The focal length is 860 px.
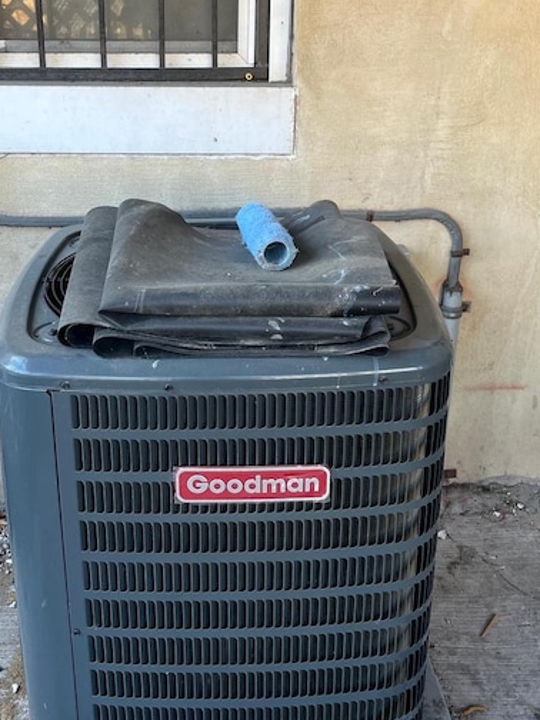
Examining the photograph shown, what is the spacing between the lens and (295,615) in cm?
171

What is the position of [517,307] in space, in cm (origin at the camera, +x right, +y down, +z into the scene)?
(85, -18, 304)

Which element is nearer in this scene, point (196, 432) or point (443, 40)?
point (196, 432)

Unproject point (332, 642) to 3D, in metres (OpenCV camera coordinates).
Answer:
(0.12, 0.55, 1.75)

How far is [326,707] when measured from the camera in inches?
71.5

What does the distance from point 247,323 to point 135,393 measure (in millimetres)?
233

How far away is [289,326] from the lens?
59.9 inches

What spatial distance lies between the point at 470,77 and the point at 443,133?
19 cm

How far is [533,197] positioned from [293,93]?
0.89m

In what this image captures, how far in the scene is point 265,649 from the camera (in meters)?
1.74

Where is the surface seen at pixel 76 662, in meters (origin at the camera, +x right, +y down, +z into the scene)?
(-0.38, 0.60, 1.73)

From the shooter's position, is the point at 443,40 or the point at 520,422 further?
the point at 520,422

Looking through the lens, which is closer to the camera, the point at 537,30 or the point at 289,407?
the point at 289,407

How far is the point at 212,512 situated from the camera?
1.60 m

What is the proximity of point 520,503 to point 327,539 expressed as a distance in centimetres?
182

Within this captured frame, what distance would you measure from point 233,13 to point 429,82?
0.66 m

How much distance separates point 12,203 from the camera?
8.82 feet

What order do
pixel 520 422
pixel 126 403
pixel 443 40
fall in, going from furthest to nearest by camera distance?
pixel 520 422 > pixel 443 40 > pixel 126 403

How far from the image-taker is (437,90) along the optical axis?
8.88ft

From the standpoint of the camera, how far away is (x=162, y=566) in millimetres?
1637

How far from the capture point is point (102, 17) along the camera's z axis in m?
2.58

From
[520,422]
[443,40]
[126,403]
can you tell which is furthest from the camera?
[520,422]

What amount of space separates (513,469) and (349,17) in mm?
1745
